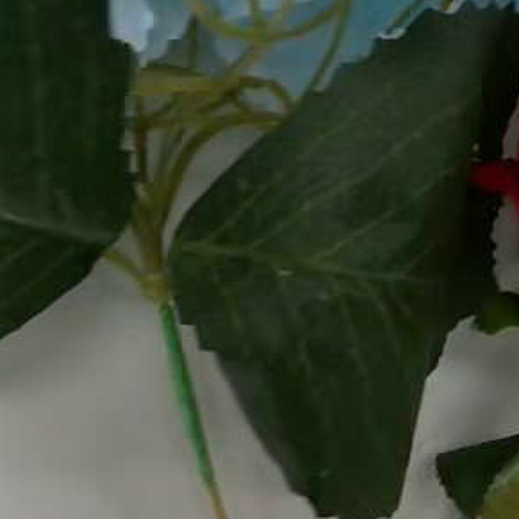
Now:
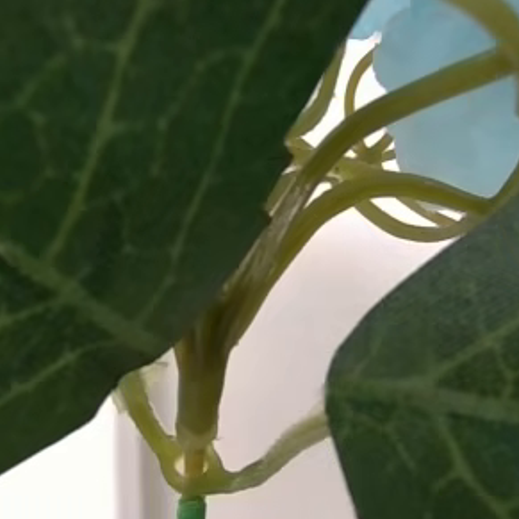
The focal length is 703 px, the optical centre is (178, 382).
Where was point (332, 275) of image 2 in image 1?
out of view
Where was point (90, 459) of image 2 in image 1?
out of view
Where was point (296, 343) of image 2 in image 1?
out of view
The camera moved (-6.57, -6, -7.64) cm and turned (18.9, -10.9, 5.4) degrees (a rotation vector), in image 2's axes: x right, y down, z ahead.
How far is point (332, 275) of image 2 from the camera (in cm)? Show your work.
In image 1: out of view, so can't triangulate
Depth ≈ 23.7 cm
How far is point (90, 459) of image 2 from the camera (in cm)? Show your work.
In image 1: out of view, so can't triangulate
Depth ≈ 24.0 cm
